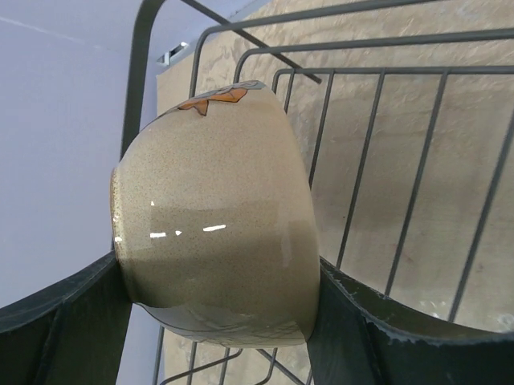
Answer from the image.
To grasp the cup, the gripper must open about 6.0 cm.
